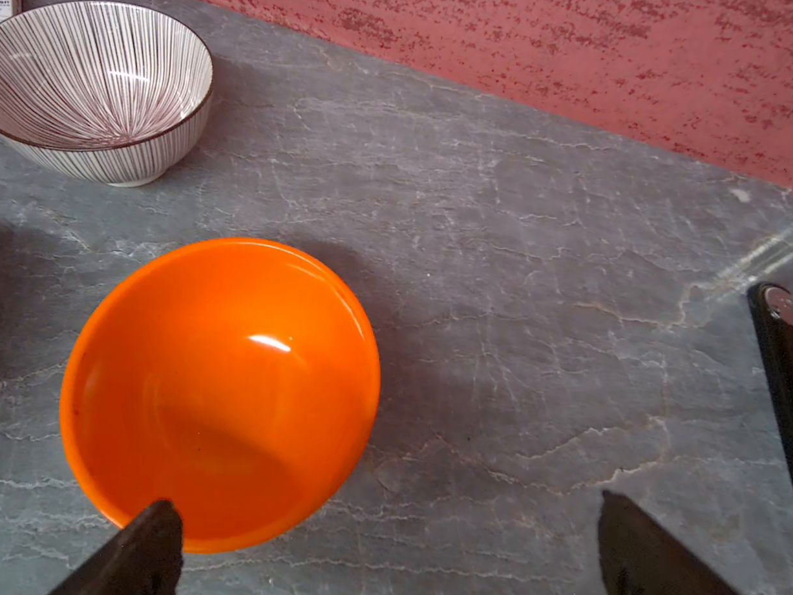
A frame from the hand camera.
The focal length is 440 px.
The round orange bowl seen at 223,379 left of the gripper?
yes

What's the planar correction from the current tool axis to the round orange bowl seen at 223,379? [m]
Move the gripper 0.075 m left and 0.042 m down.

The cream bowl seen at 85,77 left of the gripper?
yes

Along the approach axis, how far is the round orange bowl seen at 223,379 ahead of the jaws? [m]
Looks like 0.098 m.

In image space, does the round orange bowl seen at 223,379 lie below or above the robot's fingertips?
In the shot, the round orange bowl seen at 223,379 is above the robot's fingertips.

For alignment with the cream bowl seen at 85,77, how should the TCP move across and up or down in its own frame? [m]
The alignment correction needed for the cream bowl seen at 85,77 in the gripper frame is 0.182 m left and 0.071 m up.

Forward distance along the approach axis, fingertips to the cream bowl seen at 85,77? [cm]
Approx. 22.2 cm.

